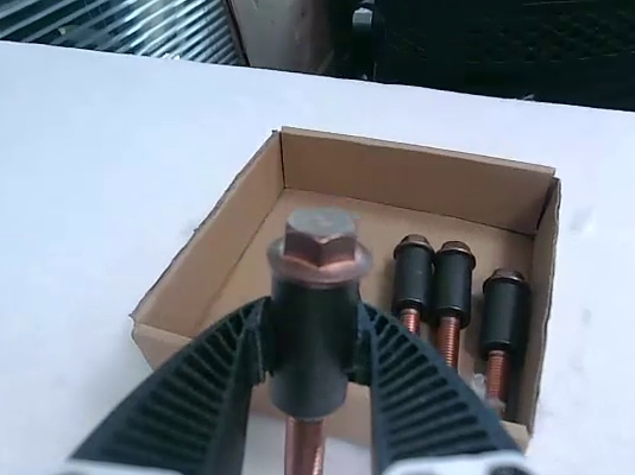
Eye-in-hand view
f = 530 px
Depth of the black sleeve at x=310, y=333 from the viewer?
~12.0 centimetres
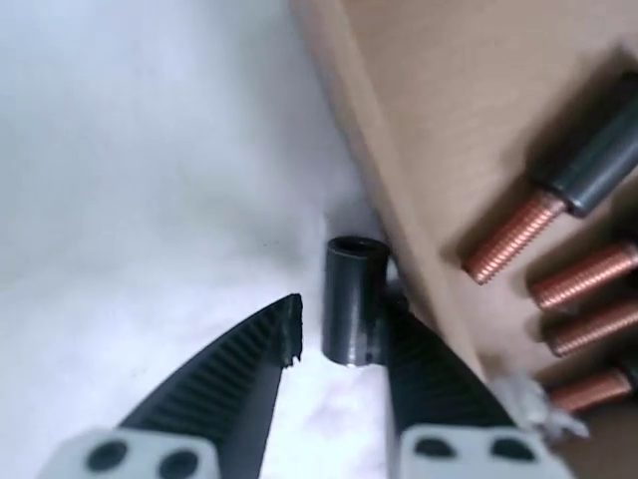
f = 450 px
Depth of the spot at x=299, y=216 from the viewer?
~11.7 centimetres
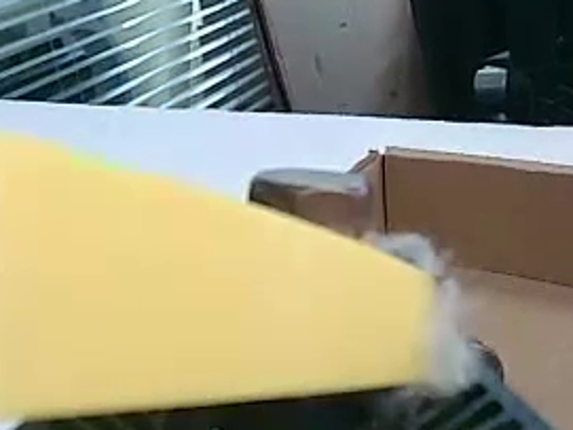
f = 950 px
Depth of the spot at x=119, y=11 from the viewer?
~105.0 centimetres
